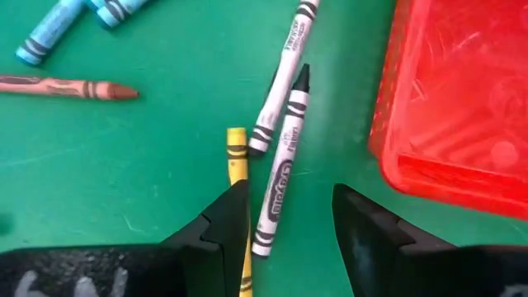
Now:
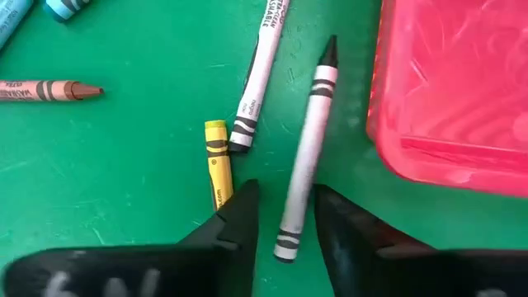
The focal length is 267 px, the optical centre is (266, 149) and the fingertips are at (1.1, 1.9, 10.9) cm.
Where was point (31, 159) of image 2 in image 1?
[71, 149]
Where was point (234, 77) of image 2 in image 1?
[259, 90]
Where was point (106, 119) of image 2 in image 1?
[140, 118]
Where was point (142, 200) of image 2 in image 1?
[168, 192]
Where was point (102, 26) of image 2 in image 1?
[142, 36]
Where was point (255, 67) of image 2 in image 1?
[275, 84]
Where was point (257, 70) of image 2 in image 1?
[277, 87]
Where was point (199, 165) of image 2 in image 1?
[219, 165]
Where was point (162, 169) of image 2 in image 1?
[187, 166]
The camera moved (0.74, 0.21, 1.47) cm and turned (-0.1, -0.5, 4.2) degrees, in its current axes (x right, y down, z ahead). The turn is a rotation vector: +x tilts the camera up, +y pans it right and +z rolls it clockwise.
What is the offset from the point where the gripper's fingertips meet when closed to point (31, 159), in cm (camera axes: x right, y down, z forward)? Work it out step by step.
Same point in image 1: (71, 149)
Lens distortion: small
Corrected for the turn = (71, 149) rotated by (0.1, 0.5, -4.2) degrees = (75, 163)
Shift in x = 75 - 31 = 44 px
Pixels from centre = 75 - 266 = -191 px
Depth = (focal length * move right - pixels from centre * move ahead) / shift = (267 * 0.74 - (-191) * 1.47) / 44 = (197.58 - (-280.77)) / 44 = 478.35 / 44 = 10.9 cm
Right of the camera = (x - centre x) * depth / focal length = (31 - 266) * 10.9 / 267 = -9.6 cm
Down from the camera = (y - centre y) * depth / focal length = (159 - 149) * 10.9 / 267 = 0.4 cm
From the fingertips = (right, down, depth) - fingertips = (-9.6, 0.4, 10.9) - (1.1, 1.9, 10.9) = (-10.7, -1.5, 0.0) cm
Would the fingertips close on that exact spot? no
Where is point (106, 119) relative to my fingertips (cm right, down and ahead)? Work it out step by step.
Same point in image 1: (140, 118)
Lens distortion: small
Corrected for the turn = (140, 118) rotated by (0.1, 0.5, -4.2) degrees = (141, 127)
Shift in x = 141 - 106 = 35 px
Pixels from centre = 141 - 266 = -125 px
Depth = (focal length * move right - pixels from centre * move ahead) / shift = (267 * 0.74 - (-125) * 1.47) / 35 = (197.58 - (-183.75)) / 35 = 381.33 / 35 = 10.9 cm
Right of the camera = (x - centre x) * depth / focal length = (106 - 266) * 10.9 / 267 = -6.5 cm
Down from the camera = (y - centre y) * depth / focal length = (119 - 149) * 10.9 / 267 = -1.2 cm
From the fingertips = (right, down, depth) - fingertips = (-6.5, -1.2, 10.9) - (1.1, 1.9, 10.9) = (-7.6, -3.1, 0.0) cm
Would the fingertips close on that exact spot? no
